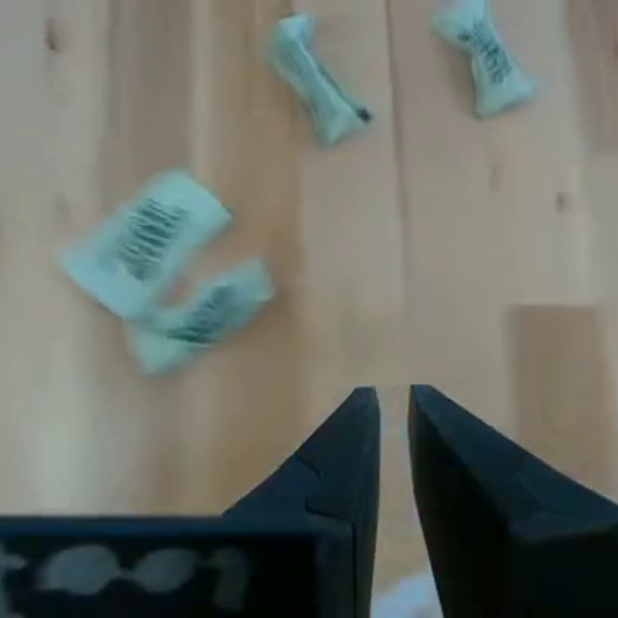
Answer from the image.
Which lateral direction should the pale green Truvia sachet located at x=126, y=265 be displaced in so that it is horizontally centred in the frame, the camera remaining stationary?
right

Looking at the gripper camera image, is the pale green Truvia sachet located at x=126, y=265 narrower than 6.4 cm?
yes

Does the pale green Stevia sachet located at x=179, y=332 have a width smaller than 5 cm?
yes

Relative to the pale green Truvia sachet located at x=126, y=265, how far left/right, up/down and forward/back is the pale green Stevia sachet located at x=179, y=332, using the camera's directions?
2.2 cm to the right, 2.6 cm down, 0.2 cm back

